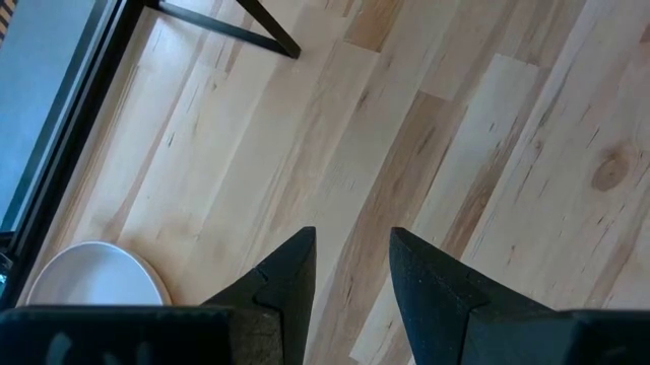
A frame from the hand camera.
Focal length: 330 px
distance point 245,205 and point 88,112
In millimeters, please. 220
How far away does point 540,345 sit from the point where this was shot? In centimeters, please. 4
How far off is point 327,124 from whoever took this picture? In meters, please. 0.30
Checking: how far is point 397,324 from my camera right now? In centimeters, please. 27
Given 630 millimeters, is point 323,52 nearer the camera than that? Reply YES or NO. YES.
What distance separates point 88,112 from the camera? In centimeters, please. 36
